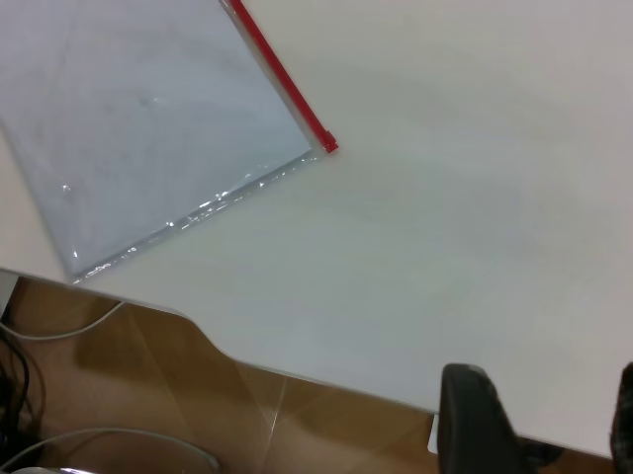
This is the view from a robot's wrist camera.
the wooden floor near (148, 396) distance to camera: 1329 mm.
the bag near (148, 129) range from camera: 518 mm.
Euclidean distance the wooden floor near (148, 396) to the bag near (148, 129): 946 mm.
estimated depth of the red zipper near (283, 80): 528 mm.
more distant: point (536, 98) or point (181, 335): Point (181, 335).
